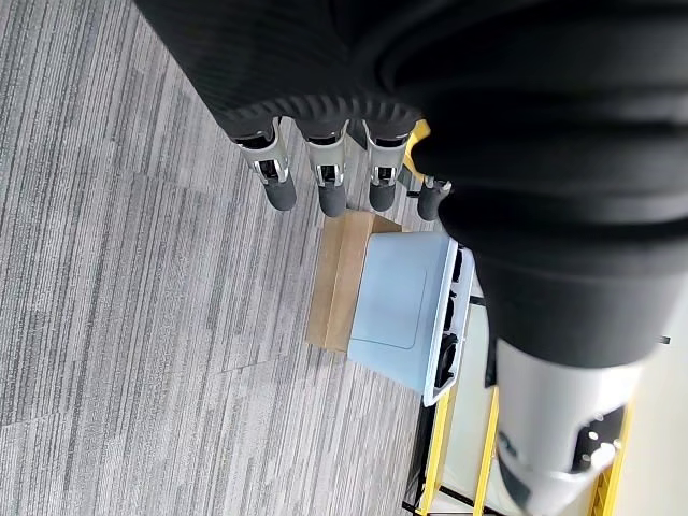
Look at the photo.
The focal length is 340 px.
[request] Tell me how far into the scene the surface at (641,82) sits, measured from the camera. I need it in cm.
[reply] roughly 4 cm
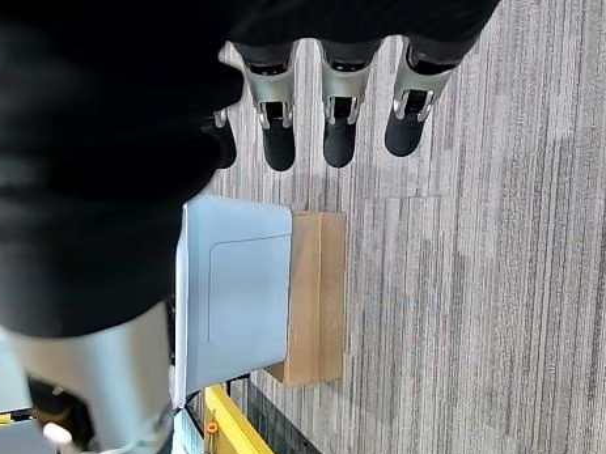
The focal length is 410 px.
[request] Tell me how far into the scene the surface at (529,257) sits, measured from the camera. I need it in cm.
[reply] roughly 60 cm
